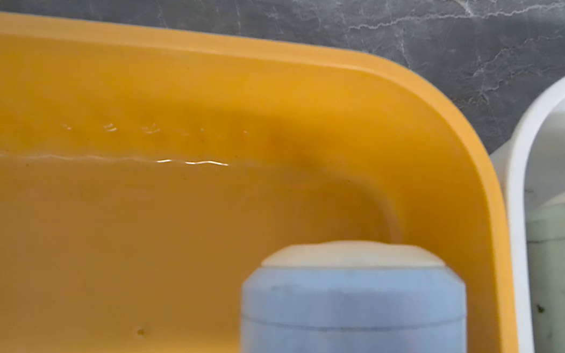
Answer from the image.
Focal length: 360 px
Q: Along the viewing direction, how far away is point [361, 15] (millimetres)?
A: 191 mm
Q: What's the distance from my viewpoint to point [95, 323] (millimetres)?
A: 151 mm
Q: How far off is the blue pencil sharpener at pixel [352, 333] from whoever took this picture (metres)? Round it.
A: 0.06 m
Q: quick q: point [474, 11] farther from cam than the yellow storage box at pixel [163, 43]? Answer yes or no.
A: yes
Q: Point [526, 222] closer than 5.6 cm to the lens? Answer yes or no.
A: no
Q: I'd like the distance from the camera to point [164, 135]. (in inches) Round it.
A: 6 in
